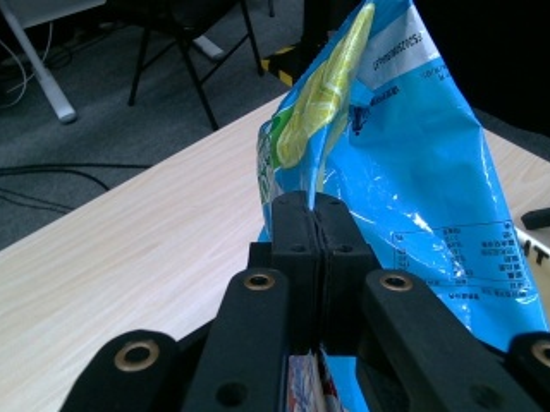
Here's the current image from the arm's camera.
Measure the straight-line distance from the point at <317, 162> to the point at <73, 33>. In metres, please. Round it.
2.4
I want to know how far the point at <73, 33> is from the camera. In metres, please. Round it.
2.0
The point at <14, 196> vs the point at <317, 162>, which is nearer the lens?
point at <317, 162>
In the actual world, the point at <14, 196> is how far from the point at <24, 174> (metres)? Round it.
0.1
checking depth order, the point at <73, 205> or the point at <349, 43> nearer the camera?
point at <349, 43>
So how far is the point at <18, 234> from the point at <349, 43> (metres)? Round it.
1.4
What's the range from the camera to the point at <24, 174> (metres)? Round it.
1.4
